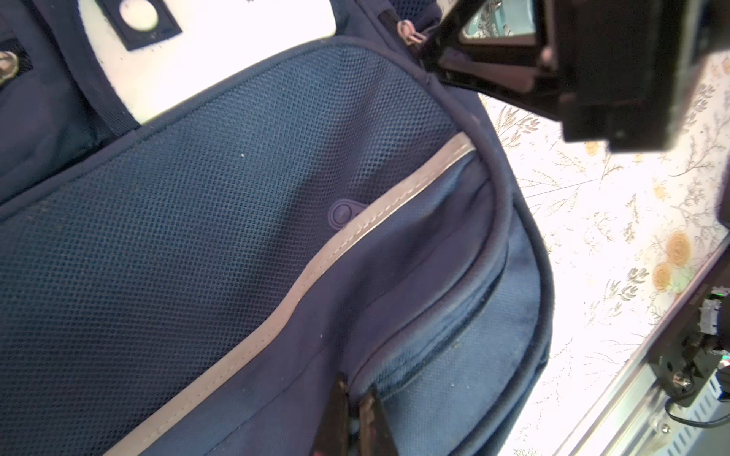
What's the camera depth reading for the point at (617, 65)? Reply in plain English.
Around 2.8 in.
Is the bag at (198, 217) less than 2 in from the camera? Reply YES or NO.
NO
Distance from the bag at (198, 217) to the point at (197, 268)? Reply in plain English.
Looks like 0.9 in.
Calculate the distance from the point at (452, 426) to the point at (383, 341). Reply in plain English.
~1.7 in
The point at (197, 268) nearer to the lens than the point at (383, 341)? Reply YES or NO.
NO
How far away from the viewer does the point at (452, 426) sit? Reply in plain English.
I'd estimate 3.7 in.
Given 3.2 in, is the point at (132, 395) nearer the camera than that? Reply YES or NO.
NO
Depth of the point at (248, 38) from the viewer? Reply in plain English.
4.9 in.
